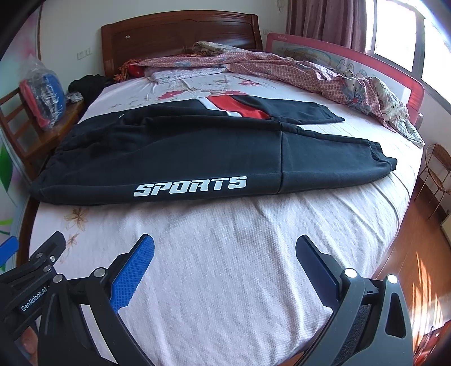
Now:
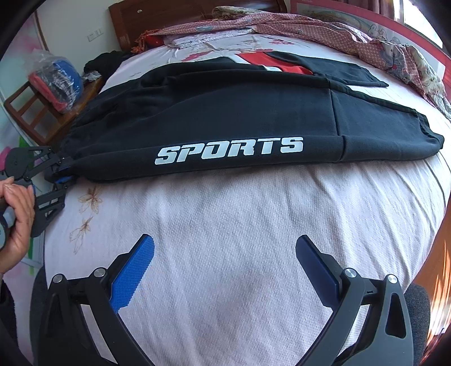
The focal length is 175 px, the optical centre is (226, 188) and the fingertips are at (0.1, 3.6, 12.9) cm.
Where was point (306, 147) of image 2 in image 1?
[248, 184]
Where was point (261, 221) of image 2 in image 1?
[213, 238]
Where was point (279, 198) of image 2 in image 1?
[227, 222]
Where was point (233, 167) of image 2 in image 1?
[192, 199]
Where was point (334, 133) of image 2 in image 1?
[277, 170]
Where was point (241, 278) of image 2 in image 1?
[199, 280]
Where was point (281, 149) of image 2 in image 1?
[229, 186]
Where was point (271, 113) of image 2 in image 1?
[227, 155]
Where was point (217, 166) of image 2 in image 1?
[180, 198]
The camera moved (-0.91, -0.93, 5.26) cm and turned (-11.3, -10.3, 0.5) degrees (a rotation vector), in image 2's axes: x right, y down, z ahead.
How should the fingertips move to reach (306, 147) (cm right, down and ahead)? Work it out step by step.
In image 1: (248, 184)
Lens distortion: too large to triangulate
Depth: about 14.3 cm
Right of the camera: about 7.2 cm
Down from the camera: about -3.7 cm
From the fingertips = (right, down, depth) - fingertips = (7.2, -3.7, 14.3) - (0.1, 3.6, 12.9) = (7.1, -7.3, 1.4) cm
Between the fingers? no
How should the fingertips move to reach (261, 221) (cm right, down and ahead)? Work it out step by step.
In image 1: (213, 238)
Lens distortion: too large to triangulate
Depth: about 14.2 cm
Right of the camera = (x - centre x) * depth / focal length = (261 - 226) * 14.2 / 175 = 2.8 cm
Down from the camera = (y - centre y) * depth / focal length = (221 - 188) * 14.2 / 175 = 2.7 cm
From the fingertips = (right, down, depth) - fingertips = (2.8, 2.7, 14.2) - (0.1, 3.6, 12.9) = (2.7, -0.9, 1.3) cm
Between the fingers? maybe
